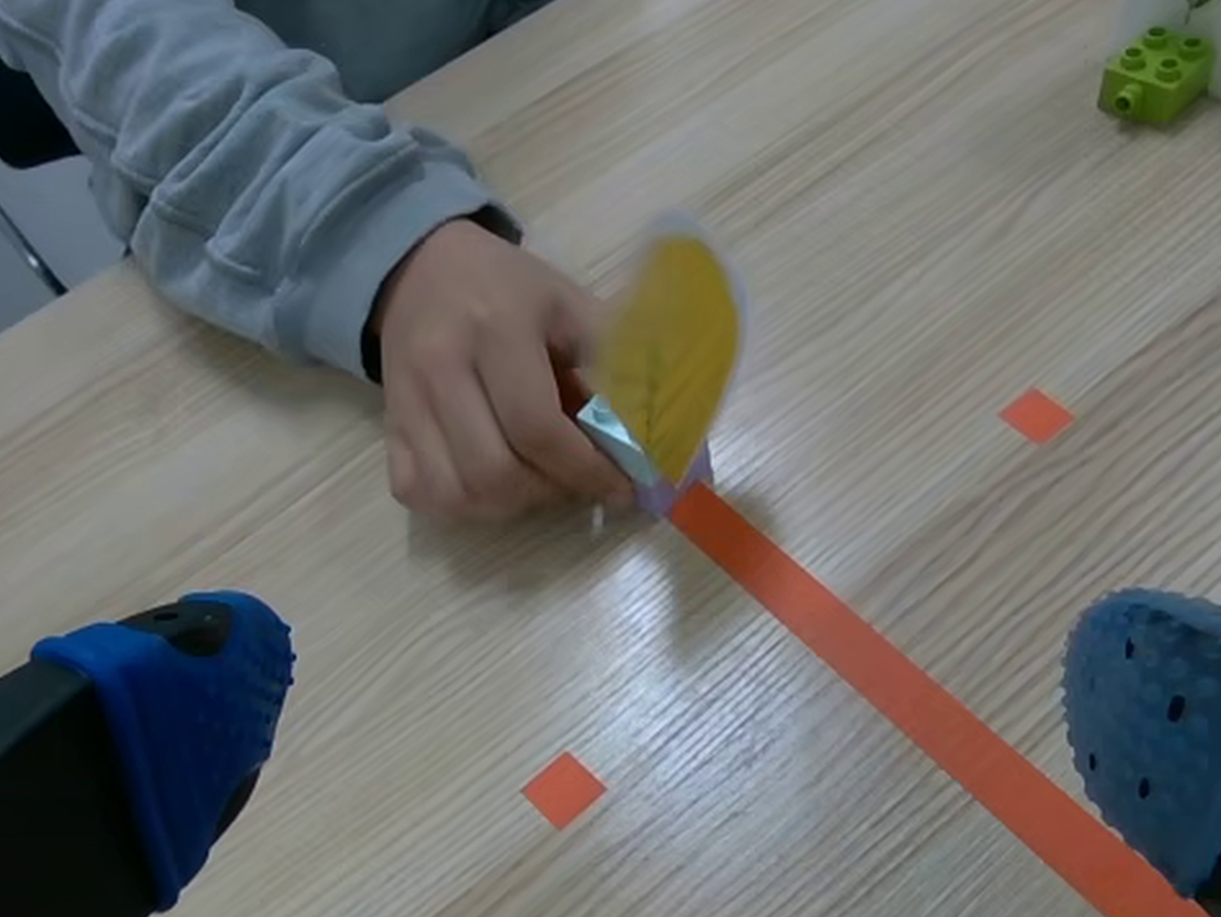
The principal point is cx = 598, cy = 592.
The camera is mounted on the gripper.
Prompt: Suppose the camera sits at the origin with axes x forward, y left, z up. Where, in cm, is the card?
Response: 30.0, -2.1, 7.2

